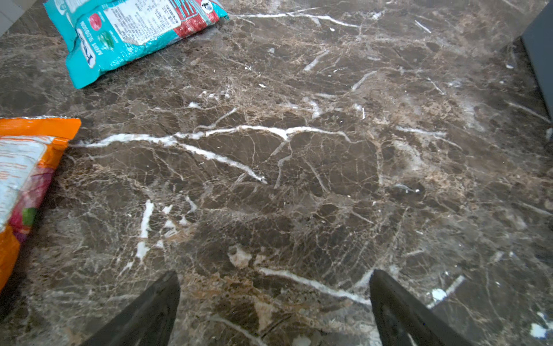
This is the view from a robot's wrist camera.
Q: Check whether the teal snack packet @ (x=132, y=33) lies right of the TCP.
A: No
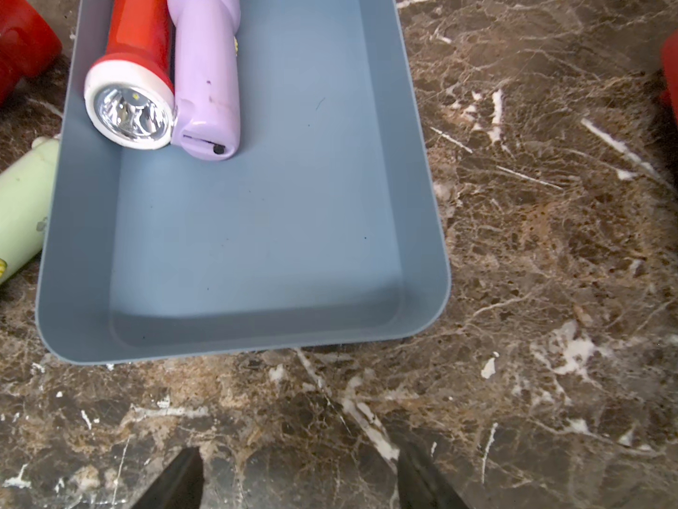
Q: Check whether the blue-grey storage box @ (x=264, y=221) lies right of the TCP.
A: No
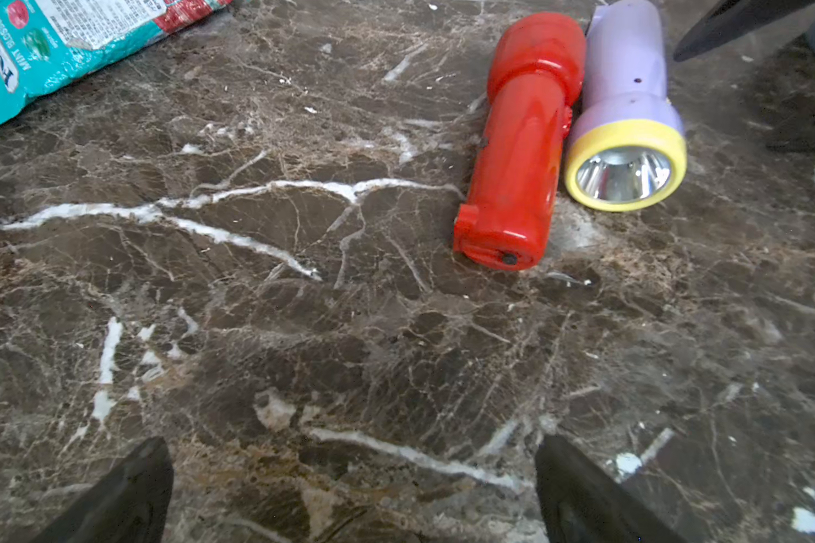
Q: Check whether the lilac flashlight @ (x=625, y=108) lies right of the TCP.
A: Yes
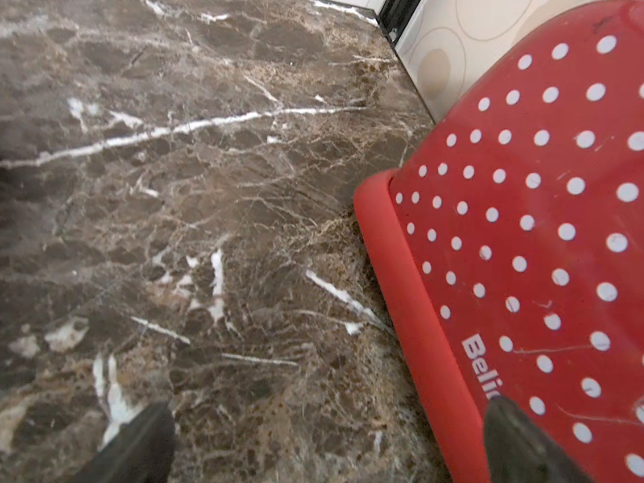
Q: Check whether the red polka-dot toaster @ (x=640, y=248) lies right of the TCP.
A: Yes
